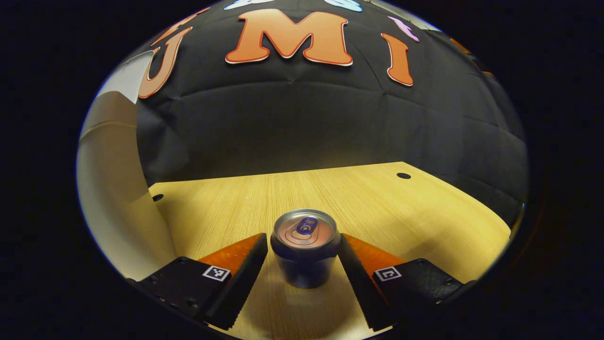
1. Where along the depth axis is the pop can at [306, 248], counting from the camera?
Roughly 0.100 m.
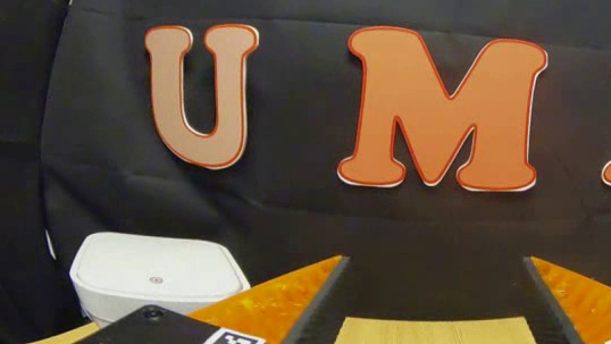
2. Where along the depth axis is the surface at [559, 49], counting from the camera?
Roughly 0.380 m.
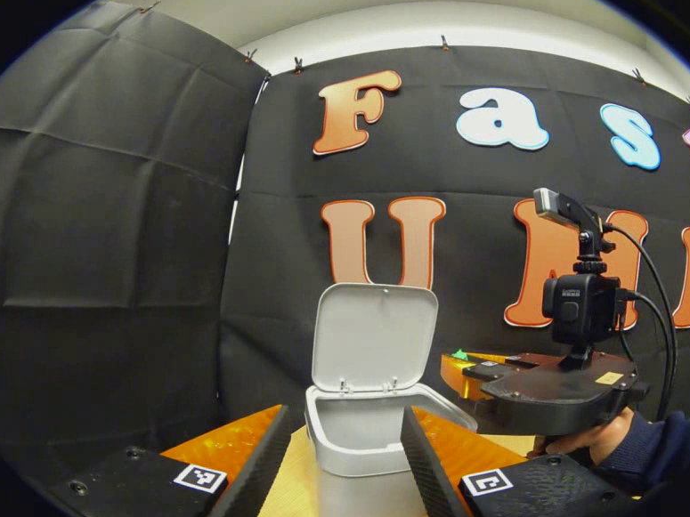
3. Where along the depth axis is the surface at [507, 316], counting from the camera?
Roughly 0.572 m.
